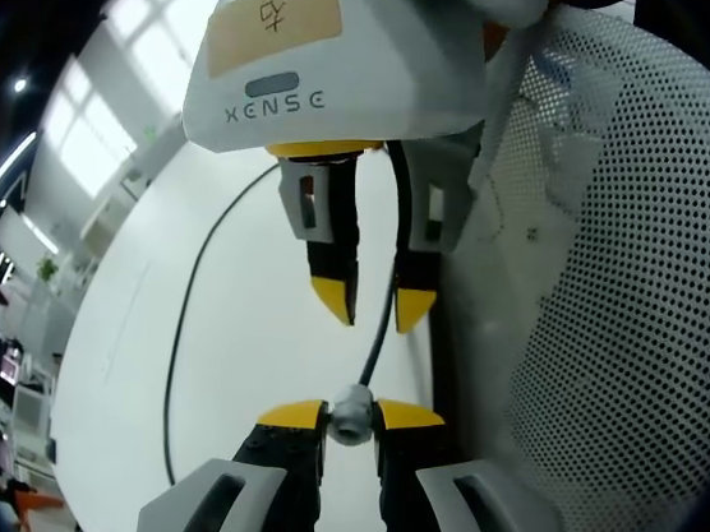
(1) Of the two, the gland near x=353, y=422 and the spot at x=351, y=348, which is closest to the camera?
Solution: That's the gland near x=353, y=422.
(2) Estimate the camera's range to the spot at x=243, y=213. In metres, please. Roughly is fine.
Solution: Somewhere near 0.43 m.
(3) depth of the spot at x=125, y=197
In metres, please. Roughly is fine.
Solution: Maybe 2.15 m.
